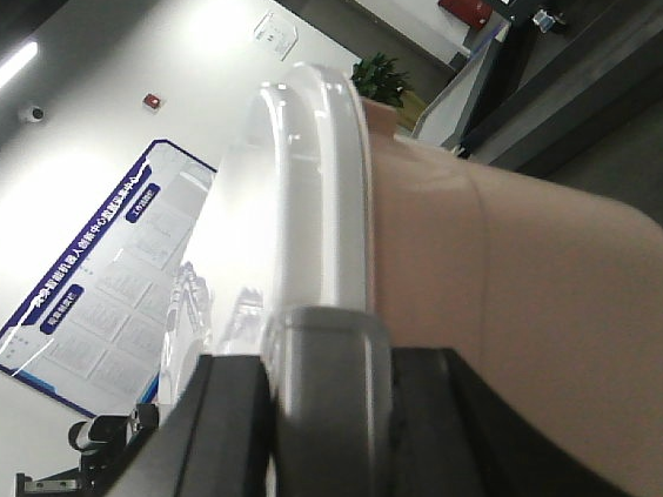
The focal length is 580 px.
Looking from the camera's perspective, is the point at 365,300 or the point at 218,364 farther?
the point at 365,300

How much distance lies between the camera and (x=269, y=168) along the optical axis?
201 mm

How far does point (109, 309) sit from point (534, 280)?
320.5cm

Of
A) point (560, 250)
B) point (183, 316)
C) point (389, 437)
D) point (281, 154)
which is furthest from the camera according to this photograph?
point (183, 316)

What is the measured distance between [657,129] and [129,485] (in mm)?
752

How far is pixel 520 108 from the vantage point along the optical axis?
3.305 feet

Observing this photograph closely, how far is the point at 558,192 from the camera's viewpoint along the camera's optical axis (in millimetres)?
196

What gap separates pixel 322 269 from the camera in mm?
129

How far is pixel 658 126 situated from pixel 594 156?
10.5 cm

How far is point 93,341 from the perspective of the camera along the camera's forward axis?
3074 mm

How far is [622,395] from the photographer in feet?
0.544

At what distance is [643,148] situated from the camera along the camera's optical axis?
2.270 feet

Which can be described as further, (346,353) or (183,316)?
(183,316)

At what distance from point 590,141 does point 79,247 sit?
2857 mm

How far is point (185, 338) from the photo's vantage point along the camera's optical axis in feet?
0.894

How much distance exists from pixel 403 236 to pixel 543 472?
3.14 inches

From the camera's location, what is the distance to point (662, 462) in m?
0.166

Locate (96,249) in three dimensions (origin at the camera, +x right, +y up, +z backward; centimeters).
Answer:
(-125.4, -0.5, -311.0)

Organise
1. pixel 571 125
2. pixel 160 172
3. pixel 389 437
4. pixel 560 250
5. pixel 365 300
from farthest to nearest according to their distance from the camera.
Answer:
1. pixel 160 172
2. pixel 571 125
3. pixel 560 250
4. pixel 365 300
5. pixel 389 437

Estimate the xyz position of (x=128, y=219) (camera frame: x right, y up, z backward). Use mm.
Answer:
(-1105, 162, -3165)

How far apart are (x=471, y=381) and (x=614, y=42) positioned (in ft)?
2.768

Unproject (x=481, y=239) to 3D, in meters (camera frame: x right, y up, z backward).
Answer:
(0.041, 0.003, -0.162)

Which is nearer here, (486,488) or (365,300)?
(486,488)
